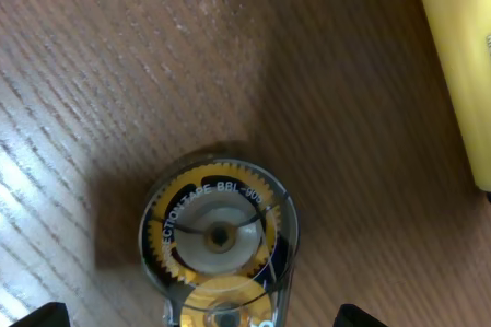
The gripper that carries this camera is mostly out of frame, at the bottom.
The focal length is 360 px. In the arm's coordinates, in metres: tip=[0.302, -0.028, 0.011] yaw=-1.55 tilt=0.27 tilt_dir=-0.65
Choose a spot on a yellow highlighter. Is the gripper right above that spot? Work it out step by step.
Yellow highlighter: at (486, 31)
Going straight down, the gripper lands at: (188, 300)
Offset right in the image ≈ 0.082 m
Offset up in the image ≈ 0.077 m
Image right, in the arm's axes = (cos(yaw), sin(yaw)) = (cos(-1.55), sin(-1.55)) = (0.021, -1.000)
Image up, in the arm's axes = (-sin(yaw), cos(yaw)) = (1.000, 0.021)
Move = offset right · image right + offset up · image up = 0.082 · (0.021, -1.000) + 0.077 · (1.000, 0.021) = (0.079, -0.080) m
New position = tip + move = (0.302, -0.028) + (0.079, -0.080) = (0.381, -0.108) m
Length of the move = √(0.079² + (-0.080)²) = 0.112 m
Lined up (within 0.02 m)? 0.112 ≥ 0.02, so no
